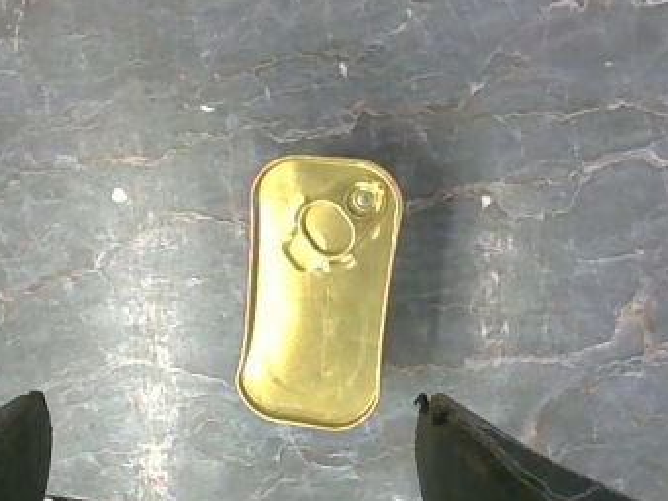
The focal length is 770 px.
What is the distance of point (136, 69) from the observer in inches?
13.18

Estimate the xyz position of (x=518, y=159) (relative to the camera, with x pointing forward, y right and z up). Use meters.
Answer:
(0.323, 0.073, 0.036)

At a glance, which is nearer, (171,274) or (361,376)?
(361,376)

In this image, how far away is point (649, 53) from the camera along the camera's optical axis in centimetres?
31.5

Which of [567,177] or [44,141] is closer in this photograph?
[567,177]

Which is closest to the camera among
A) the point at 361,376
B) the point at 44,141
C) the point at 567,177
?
the point at 361,376

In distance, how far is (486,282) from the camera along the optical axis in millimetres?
328

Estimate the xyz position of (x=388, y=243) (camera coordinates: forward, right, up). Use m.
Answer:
(0.282, 0.019, 0.002)

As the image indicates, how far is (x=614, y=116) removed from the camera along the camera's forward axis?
318 mm

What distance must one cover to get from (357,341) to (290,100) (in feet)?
0.36

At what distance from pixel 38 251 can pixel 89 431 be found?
0.09 meters

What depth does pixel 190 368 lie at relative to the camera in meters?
0.34

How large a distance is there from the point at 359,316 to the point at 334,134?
0.09m

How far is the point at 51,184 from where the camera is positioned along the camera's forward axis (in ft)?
1.13

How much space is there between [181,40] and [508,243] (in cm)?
16.2

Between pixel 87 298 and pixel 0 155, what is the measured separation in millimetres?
77

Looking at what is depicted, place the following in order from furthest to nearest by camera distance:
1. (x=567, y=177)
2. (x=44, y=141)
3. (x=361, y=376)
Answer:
(x=44, y=141)
(x=567, y=177)
(x=361, y=376)

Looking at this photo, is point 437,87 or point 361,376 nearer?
point 361,376

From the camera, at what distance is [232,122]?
0.33m

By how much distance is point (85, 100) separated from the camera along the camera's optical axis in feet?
1.11

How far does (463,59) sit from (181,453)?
0.21 meters

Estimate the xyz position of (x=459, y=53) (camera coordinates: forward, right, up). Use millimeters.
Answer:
(321, 48, 77)

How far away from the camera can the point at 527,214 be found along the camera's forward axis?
0.32 metres
